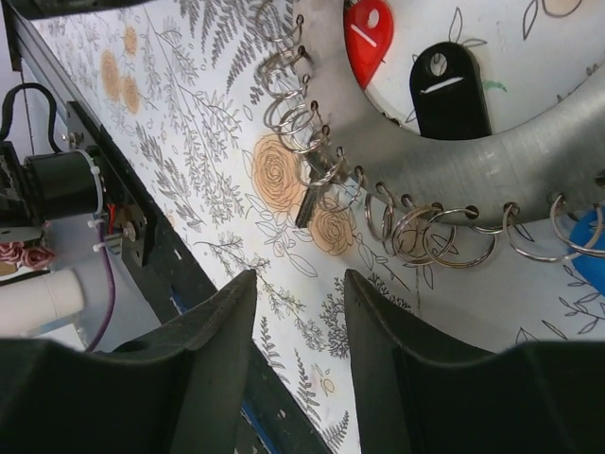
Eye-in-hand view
Operator: How far into the scene is the spot at pixel (336, 13), counting from the camera?
[1] 9.0 centimetres
[2] 34.4 centimetres
[3] 14.0 centimetres
[4] 22.0 centimetres
Robot: 3
Operator: Of the spot at pixel (386, 82) and the spot at pixel (213, 278), which lies nearer to the camera?
[1] the spot at pixel (213, 278)
[2] the spot at pixel (386, 82)
Robot: 2
Operator: what depth is the spot at pixel (283, 400) at
[1] 34.7 centimetres
[2] 24.0 centimetres
[3] 16.6 centimetres
Robot: 2
Operator: Check which of the spot at pixel (347, 206) and the spot at pixel (390, 323) is farther from the camera.
[1] the spot at pixel (347, 206)
[2] the spot at pixel (390, 323)
Robot: 1
Operator: For this image, determine the depth of the spot at pixel (147, 145).
[1] 12.6 centimetres
[2] 19.1 centimetres
[3] 43.7 centimetres
[4] 28.9 centimetres
Robot: 4
